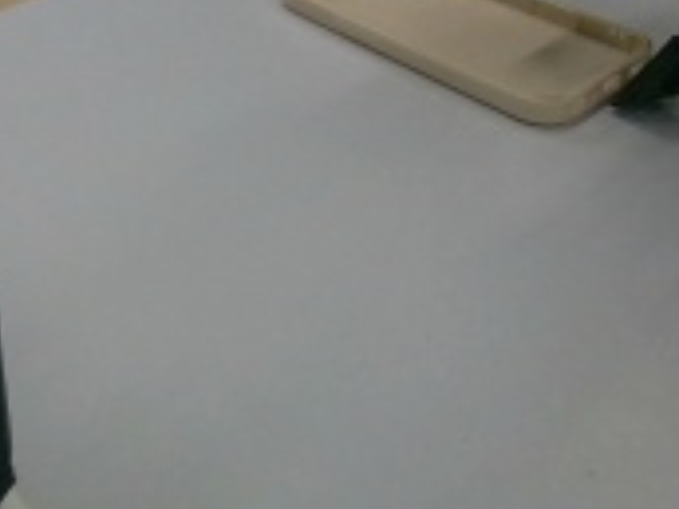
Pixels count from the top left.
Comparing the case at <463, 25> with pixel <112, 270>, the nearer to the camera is pixel <112, 270>.
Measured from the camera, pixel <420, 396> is 247 mm away.
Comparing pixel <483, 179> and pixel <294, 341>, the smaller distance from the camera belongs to pixel <294, 341>.
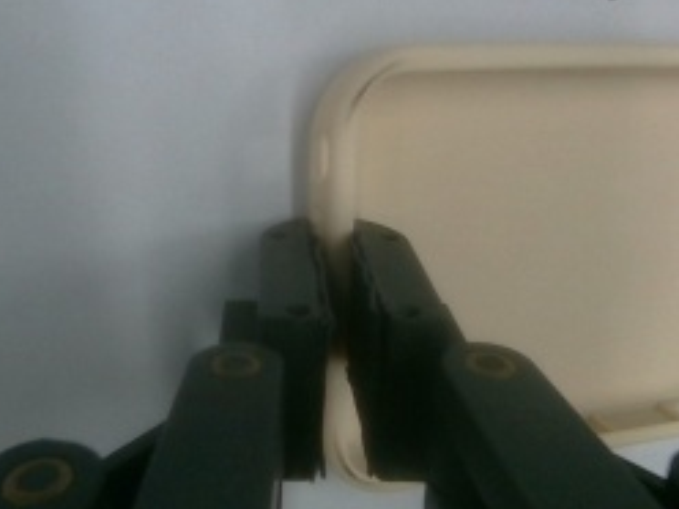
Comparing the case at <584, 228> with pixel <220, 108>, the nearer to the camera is pixel <220, 108>.
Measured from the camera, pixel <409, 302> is 75 mm away.
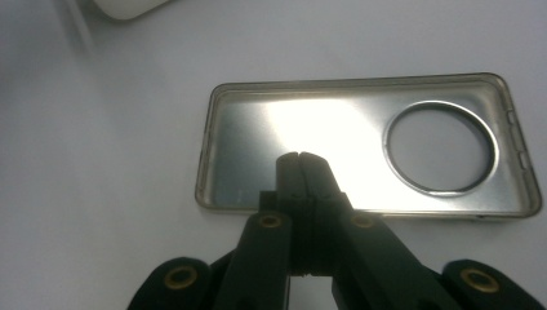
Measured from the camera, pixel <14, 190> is 176 mm away.
